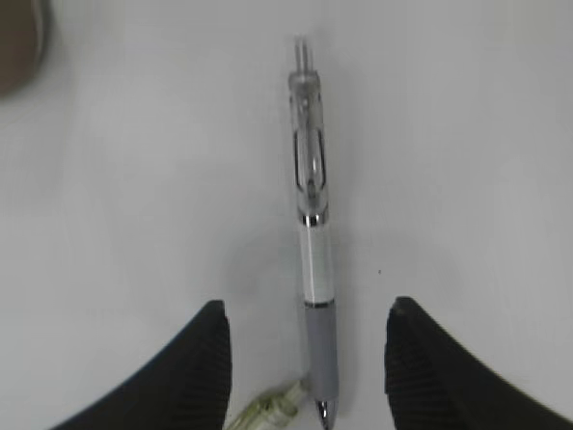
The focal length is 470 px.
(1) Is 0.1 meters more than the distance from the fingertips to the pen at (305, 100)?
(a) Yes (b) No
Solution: a
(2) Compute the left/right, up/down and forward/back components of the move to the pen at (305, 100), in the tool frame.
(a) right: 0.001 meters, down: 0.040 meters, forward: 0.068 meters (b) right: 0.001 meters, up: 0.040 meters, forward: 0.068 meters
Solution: b
